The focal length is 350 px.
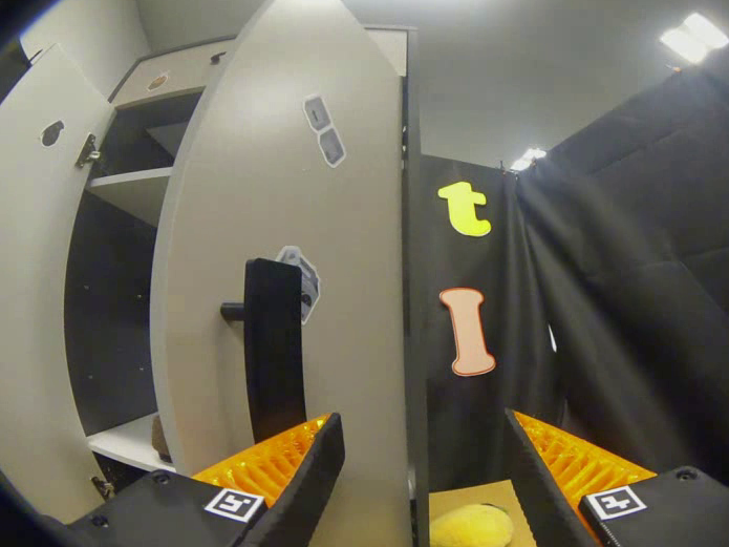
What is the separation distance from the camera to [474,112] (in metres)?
1.287

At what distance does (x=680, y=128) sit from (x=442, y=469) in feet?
4.504

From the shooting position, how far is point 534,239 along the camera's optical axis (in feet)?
3.846

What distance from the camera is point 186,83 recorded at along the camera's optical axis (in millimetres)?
429

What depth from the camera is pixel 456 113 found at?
1.300 m

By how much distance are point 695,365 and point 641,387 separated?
192 mm

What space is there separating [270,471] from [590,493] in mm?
105

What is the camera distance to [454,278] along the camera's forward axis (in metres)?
1.108

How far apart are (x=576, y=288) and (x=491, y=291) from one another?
302 mm

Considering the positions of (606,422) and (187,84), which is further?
(606,422)

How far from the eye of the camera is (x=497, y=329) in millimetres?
1062

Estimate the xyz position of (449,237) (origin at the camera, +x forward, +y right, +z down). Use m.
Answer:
(1.180, 0.306, -0.148)

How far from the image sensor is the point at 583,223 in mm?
919

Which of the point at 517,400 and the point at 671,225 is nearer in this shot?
the point at 671,225

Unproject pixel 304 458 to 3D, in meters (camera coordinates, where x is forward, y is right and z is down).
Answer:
(0.109, -0.026, 0.079)

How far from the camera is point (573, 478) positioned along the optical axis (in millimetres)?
72

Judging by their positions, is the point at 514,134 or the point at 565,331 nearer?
the point at 565,331
